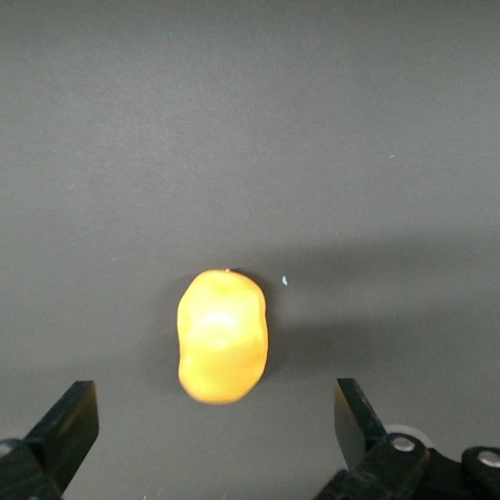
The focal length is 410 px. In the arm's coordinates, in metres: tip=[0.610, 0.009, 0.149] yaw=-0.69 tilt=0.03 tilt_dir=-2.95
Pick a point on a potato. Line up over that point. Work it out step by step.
Potato: pixel (221, 334)
Spot straight below the gripper: (229, 332)
Error right in the picture: about -0.006 m
Error up in the picture: about -0.001 m
Picture right, in the arm's axes = (cos(yaw), sin(yaw)) = (cos(-0.69), sin(-0.69)) = (0.771, -0.637)
Picture up, in the arm's axes = (-sin(yaw), cos(yaw)) = (0.637, 0.771)
Move = error right * picture right + error up * picture up = -0.006 * (0.771, -0.637) + (-0.001) * (0.637, 0.771) = (-0.005, 0.003) m
Goal = tip + move = (0.610, 0.009) + (-0.005, 0.003) = (0.605, 0.012) m
Distance to move = sqrt((-0.005)^2 + 0.003^2) = 0.006 m
Already lined up (within 0.02 m)? 0.006 < 0.02, so yes
